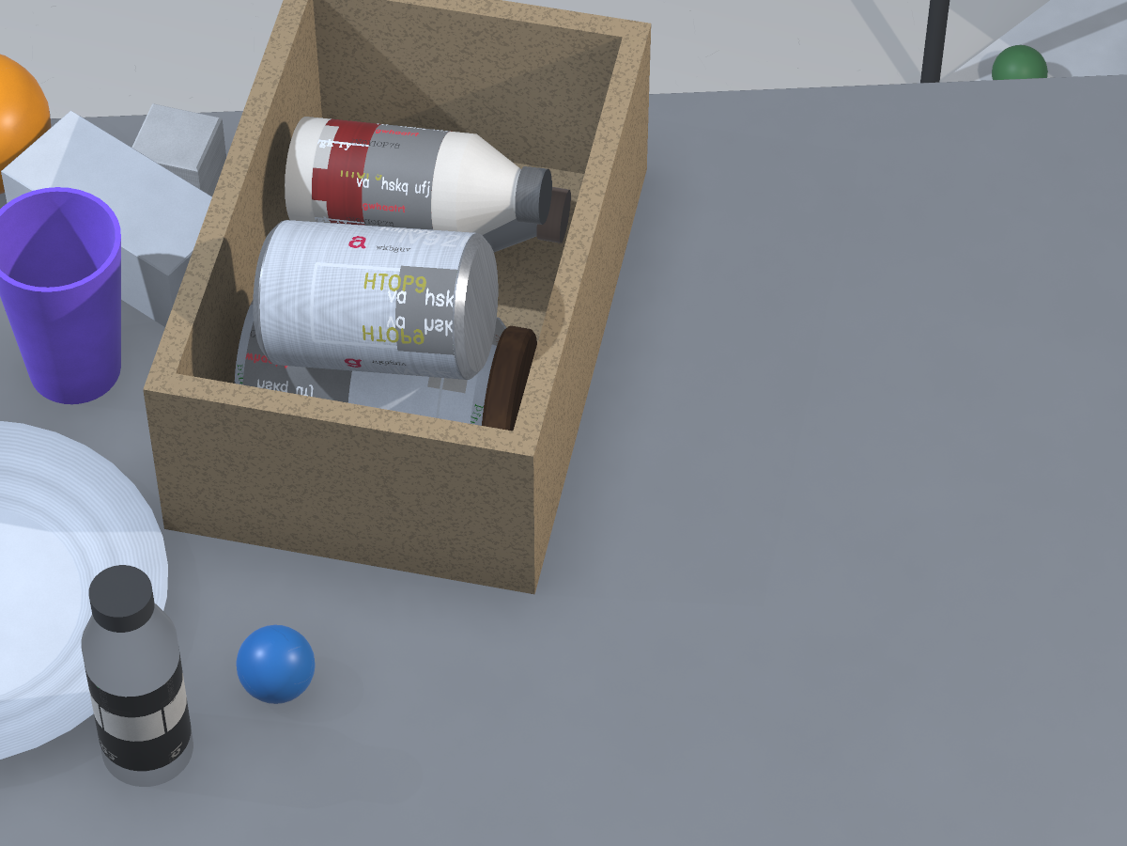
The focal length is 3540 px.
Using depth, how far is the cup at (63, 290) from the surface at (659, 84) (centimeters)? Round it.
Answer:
~153cm
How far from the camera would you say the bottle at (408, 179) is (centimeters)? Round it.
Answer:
~188cm
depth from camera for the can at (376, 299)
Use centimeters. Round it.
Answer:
~176cm
